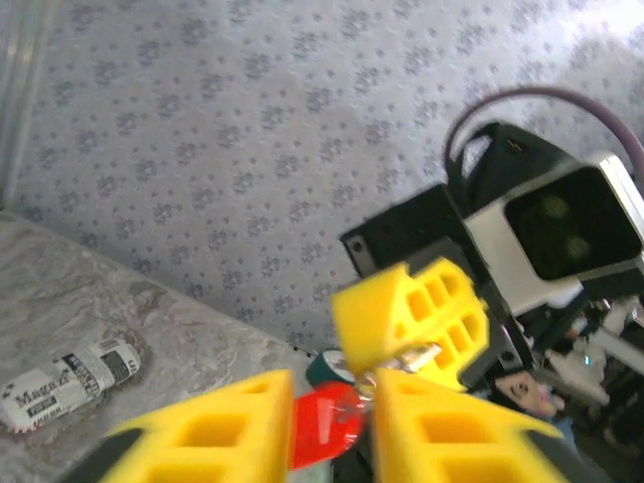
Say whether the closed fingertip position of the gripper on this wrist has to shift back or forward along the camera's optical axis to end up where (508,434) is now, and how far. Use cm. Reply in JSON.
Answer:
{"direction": "back", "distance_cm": 3.2}

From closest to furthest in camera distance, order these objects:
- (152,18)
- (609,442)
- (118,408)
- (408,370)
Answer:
(408,370)
(118,408)
(152,18)
(609,442)

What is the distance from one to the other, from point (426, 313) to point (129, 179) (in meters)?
0.739

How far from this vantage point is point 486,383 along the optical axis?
0.635 feet

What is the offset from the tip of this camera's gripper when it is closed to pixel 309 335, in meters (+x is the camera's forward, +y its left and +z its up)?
(0.743, 0.038, -0.162)

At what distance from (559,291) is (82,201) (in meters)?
0.834

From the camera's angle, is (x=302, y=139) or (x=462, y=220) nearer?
(x=462, y=220)

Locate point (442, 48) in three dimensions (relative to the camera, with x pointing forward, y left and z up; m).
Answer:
(0.641, -0.189, 0.316)

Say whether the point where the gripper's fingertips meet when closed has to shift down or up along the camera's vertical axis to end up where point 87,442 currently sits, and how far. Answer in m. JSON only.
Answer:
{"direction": "down", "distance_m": 0.189}

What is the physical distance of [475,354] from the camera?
0.151 meters

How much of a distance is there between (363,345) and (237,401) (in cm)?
6.4

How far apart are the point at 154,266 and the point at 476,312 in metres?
0.763

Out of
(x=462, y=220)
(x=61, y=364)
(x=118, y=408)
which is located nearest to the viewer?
(x=462, y=220)

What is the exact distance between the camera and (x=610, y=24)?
2.034 ft

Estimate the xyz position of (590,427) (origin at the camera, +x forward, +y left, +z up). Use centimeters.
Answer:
(310.2, -209.3, -147.1)

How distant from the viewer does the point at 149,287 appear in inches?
27.89

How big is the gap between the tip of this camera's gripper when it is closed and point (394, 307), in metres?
0.047

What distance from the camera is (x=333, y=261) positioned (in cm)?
77.7

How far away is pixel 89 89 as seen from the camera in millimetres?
687

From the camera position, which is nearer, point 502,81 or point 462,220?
point 462,220

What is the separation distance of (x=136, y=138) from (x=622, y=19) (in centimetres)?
83.4

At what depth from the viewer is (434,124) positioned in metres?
0.681

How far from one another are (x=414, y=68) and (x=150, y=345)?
2.001 feet

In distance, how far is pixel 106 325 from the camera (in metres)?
0.588

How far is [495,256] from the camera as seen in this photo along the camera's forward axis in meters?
0.185

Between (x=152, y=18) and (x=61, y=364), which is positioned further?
(x=152, y=18)

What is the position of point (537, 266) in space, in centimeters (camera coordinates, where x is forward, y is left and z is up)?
(17.2, -9.2, -1.1)
